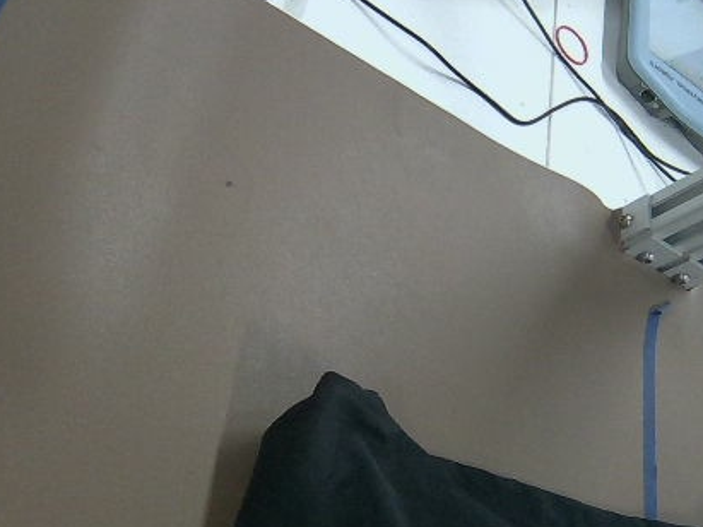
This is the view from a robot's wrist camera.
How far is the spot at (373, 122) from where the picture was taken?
About 0.432 m.
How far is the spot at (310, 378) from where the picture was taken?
About 0.348 m.
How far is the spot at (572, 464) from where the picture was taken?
About 0.417 m.
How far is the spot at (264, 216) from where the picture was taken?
About 0.368 m.
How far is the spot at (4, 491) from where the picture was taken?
About 0.260 m.
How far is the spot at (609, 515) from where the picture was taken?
About 0.408 m.
